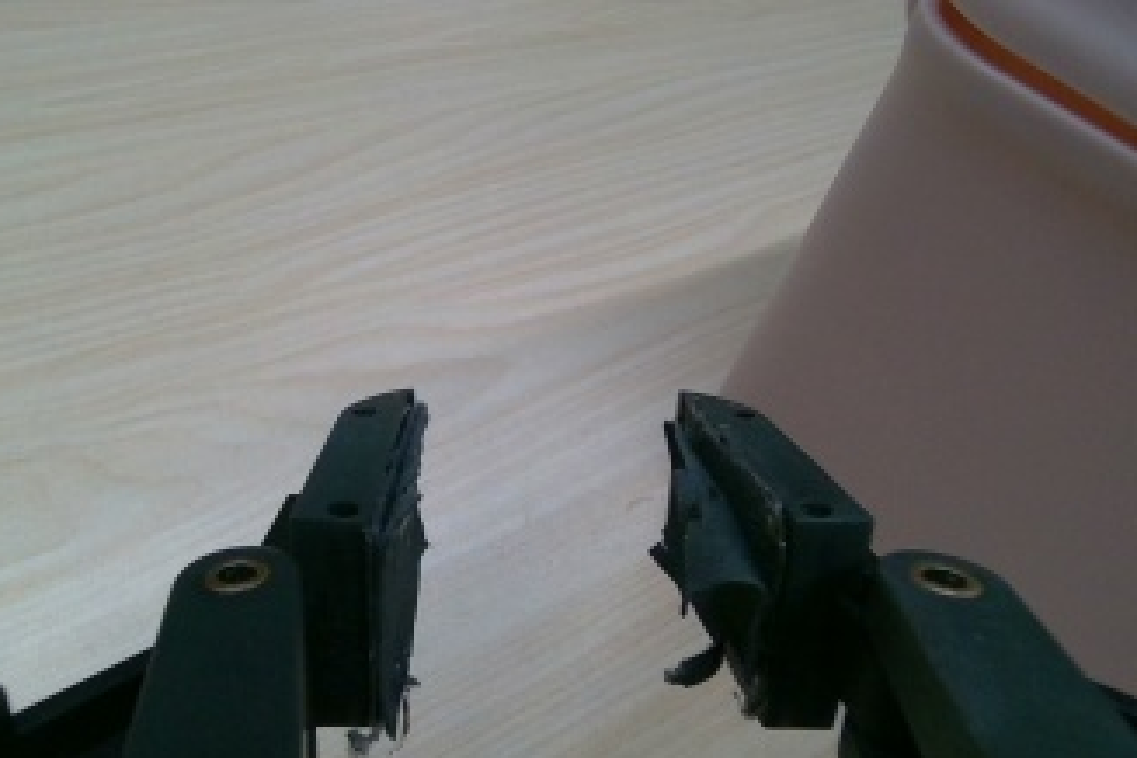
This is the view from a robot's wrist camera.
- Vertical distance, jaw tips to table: 7.8 centimetres.
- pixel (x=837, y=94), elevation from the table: 0.0 centimetres.
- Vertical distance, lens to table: 16.9 centimetres.
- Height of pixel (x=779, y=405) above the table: 5.2 centimetres.
